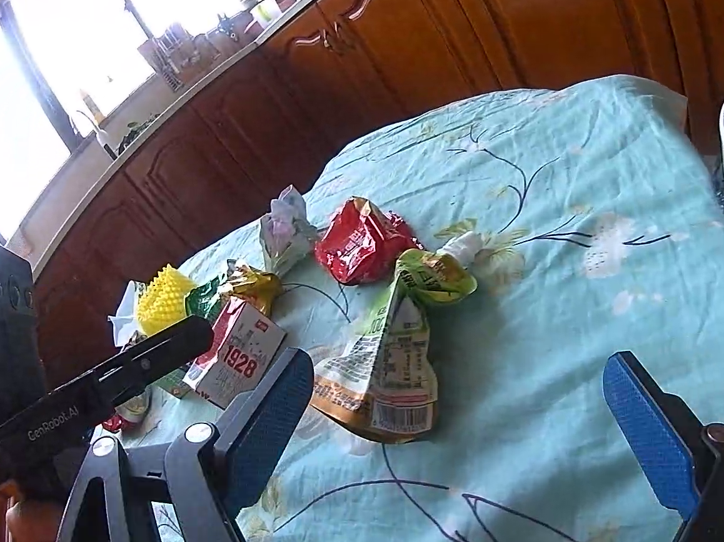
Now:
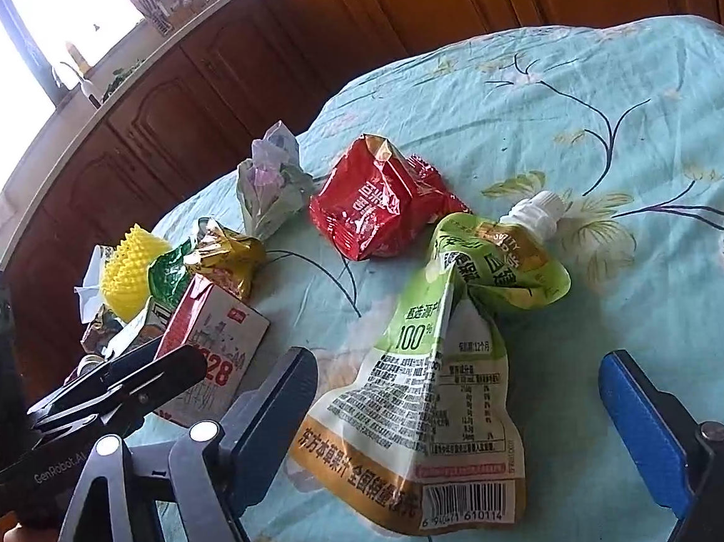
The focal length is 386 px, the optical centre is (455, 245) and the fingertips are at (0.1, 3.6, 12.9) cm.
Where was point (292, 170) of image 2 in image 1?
[301, 223]
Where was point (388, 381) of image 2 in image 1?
[362, 350]
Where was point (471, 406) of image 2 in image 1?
[409, 361]
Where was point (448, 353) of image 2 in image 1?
[396, 330]
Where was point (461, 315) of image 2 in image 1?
[404, 307]
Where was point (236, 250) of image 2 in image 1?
[260, 281]
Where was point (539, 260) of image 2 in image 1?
[458, 275]
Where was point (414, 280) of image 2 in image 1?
[383, 293]
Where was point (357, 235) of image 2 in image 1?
[347, 266]
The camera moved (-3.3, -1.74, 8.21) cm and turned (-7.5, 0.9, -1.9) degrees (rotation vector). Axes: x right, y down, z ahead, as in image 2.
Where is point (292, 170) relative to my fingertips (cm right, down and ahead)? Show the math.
In image 1: (301, 223)
Lens distortion: small
With the camera's turn undone = (301, 223) rotated by (7.5, -0.9, 1.9) degrees = (293, 166)
Disparity in y = 166 - 170 = -4 px, too small to triangulate
Estimated depth: about 24.9 cm
Right of the camera: about -11.4 cm
Down from the camera: about -5.2 cm
Offset = (right, down, depth) - fingertips = (-11.4, -5.2, 24.9) - (0.1, 3.6, 12.9) = (-11.5, -8.8, 12.0) cm
Would closing now pinch that exact spot? no
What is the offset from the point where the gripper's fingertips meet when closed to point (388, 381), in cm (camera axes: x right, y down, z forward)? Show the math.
In image 1: (362, 350)
Lens distortion: small
With the camera's turn undone = (362, 350) rotated by (7.5, -0.9, 1.9) degrees = (356, 294)
Disparity in y = 294 - 381 = -87 px
Pixels from centre = 294 - 245 = 49 px
Depth = (focal length * move down - pixels from centre * move ahead) / disparity = (386 * (-1.74) - 49 * 8.21) / (-87) = (-671.64 - 402.29) / (-87) = -1073.93 / (-87) = 12.3 cm
Right of the camera: about -2.3 cm
Down from the camera: about 4.6 cm
Offset = (right, down, depth) - fingertips = (-2.3, 4.6, 12.3) - (0.1, 3.6, 12.9) = (-2.4, 1.0, -0.6) cm
Would closing now pinch that exact spot? maybe
